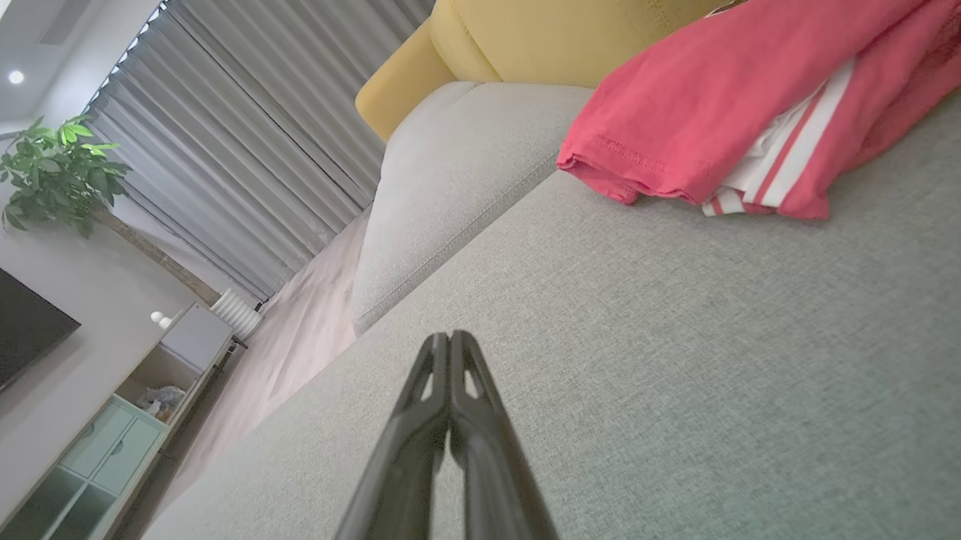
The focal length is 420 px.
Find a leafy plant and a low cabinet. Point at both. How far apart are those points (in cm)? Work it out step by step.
Leafy plant: at (58, 171), depth ≈ 254.6 cm
Low cabinet: at (109, 450), depth ≈ 192.6 cm
Difference across the image ≈ 173.7 cm
Depth difference = 254.6 − 192.6 = 62.0 cm
Straight-line distance = √(difference across the image² + depth difference²) = √(173.7² + 62.0²) = 184.4 cm
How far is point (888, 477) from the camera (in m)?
0.115
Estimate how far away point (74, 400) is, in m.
2.237
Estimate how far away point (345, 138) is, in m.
3.419
